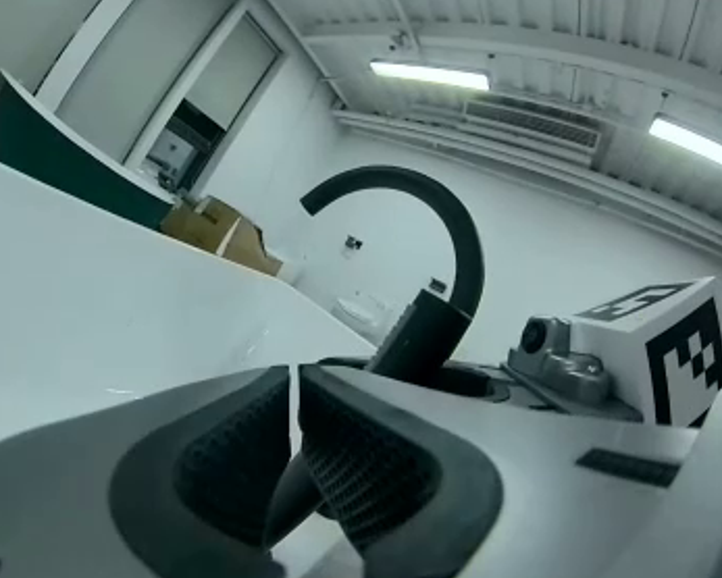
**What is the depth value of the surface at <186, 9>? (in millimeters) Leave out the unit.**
1842

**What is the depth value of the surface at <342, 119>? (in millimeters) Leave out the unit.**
3946

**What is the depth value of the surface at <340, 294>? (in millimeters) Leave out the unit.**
3868

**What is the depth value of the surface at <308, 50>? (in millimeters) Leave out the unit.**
2915

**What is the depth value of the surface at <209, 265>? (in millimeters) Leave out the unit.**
855

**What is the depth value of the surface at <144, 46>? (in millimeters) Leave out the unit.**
1776

